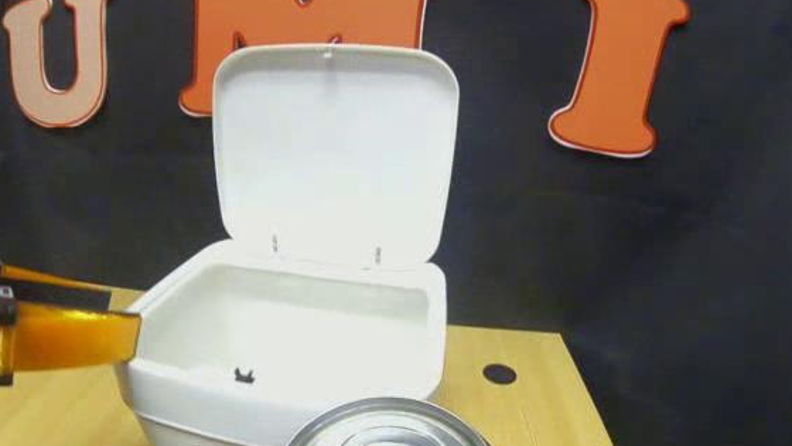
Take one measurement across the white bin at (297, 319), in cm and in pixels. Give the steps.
Real size ≈ 21.3 cm
Edges: (174, 271), (445, 286)
Size in the image = √((445 - 174)² + (286 - 271)²) = 271 px
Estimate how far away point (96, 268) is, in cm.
79.4
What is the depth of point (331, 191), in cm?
35.0
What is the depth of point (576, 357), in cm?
77.6
